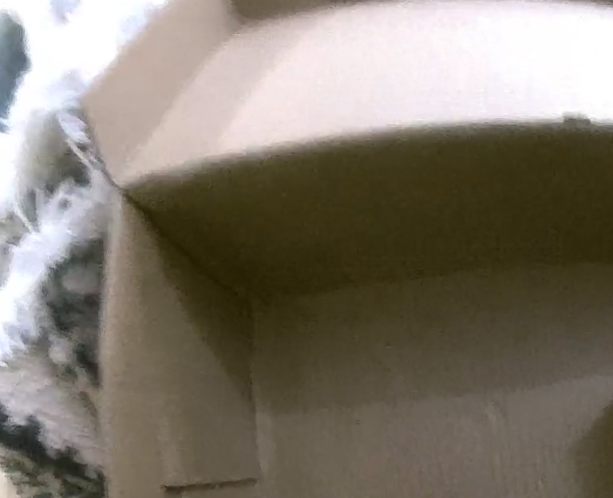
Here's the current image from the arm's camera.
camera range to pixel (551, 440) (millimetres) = 171
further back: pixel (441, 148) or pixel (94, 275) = pixel (94, 275)
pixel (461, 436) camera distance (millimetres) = 181
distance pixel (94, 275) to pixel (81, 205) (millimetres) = 32
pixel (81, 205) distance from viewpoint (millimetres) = 203
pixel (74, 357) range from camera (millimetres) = 191
